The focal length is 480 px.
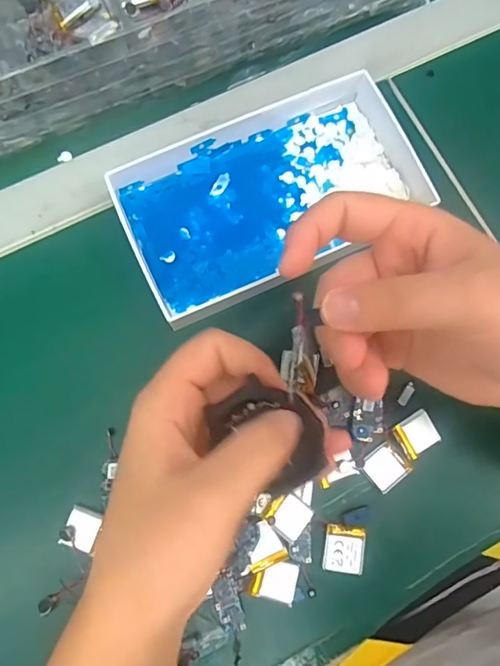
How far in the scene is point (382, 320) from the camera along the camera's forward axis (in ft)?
0.57

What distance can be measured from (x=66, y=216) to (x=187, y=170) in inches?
3.20

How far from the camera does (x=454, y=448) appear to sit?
273 mm

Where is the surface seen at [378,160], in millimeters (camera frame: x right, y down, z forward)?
(81, -110, 305)

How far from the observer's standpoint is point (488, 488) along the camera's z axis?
27.0cm

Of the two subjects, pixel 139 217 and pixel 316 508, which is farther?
pixel 139 217

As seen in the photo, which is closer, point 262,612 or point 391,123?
point 262,612

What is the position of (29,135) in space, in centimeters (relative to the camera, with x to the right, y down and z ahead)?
(-13.8, -12.3, 30.0)

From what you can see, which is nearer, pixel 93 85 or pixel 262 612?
pixel 262 612

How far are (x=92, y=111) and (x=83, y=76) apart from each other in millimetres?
20

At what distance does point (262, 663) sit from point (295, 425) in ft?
0.50

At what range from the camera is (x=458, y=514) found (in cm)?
26.8

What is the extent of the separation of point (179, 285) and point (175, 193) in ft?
0.19

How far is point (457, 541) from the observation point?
26.6 cm

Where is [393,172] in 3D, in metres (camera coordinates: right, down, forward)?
(0.090, -0.101, 0.302)

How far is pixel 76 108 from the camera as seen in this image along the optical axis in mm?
301

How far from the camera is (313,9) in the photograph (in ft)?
1.02

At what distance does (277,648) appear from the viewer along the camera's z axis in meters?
0.25

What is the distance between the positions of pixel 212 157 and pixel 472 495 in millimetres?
254

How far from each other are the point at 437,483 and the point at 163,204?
0.757 ft

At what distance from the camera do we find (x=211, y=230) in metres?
0.30
